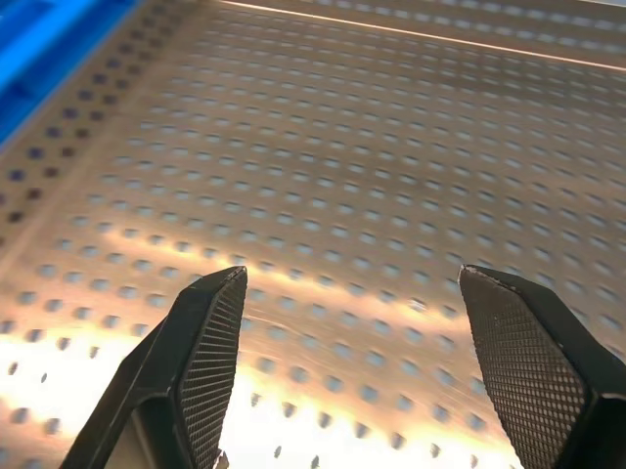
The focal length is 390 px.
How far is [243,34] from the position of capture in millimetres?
328

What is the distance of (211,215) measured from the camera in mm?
234

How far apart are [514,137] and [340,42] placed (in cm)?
16.0

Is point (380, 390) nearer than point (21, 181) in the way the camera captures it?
Yes

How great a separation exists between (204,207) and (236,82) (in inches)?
4.63

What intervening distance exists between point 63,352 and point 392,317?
16.7cm

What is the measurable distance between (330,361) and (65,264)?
15.6cm

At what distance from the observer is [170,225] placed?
0.23 metres

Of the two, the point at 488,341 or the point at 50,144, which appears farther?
the point at 50,144

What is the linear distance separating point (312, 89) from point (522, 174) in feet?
0.53

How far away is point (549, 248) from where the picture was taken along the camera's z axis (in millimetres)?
228

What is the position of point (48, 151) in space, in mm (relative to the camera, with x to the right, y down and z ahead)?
(-168, -54, 247)

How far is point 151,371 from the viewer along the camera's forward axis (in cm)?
6.1

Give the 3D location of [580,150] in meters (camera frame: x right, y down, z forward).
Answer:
(0.193, -0.060, 0.271)

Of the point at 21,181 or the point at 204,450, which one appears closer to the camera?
the point at 204,450

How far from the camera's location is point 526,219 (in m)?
0.24

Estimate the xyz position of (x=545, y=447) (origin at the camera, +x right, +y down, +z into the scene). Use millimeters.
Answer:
(41, 37, 66)

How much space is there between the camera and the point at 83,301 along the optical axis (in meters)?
0.20

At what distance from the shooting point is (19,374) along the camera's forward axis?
0.18 metres

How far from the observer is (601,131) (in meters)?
0.28

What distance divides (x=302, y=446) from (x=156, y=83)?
266mm

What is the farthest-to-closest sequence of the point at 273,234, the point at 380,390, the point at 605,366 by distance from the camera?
the point at 273,234, the point at 380,390, the point at 605,366

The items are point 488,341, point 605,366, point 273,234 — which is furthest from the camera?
point 273,234
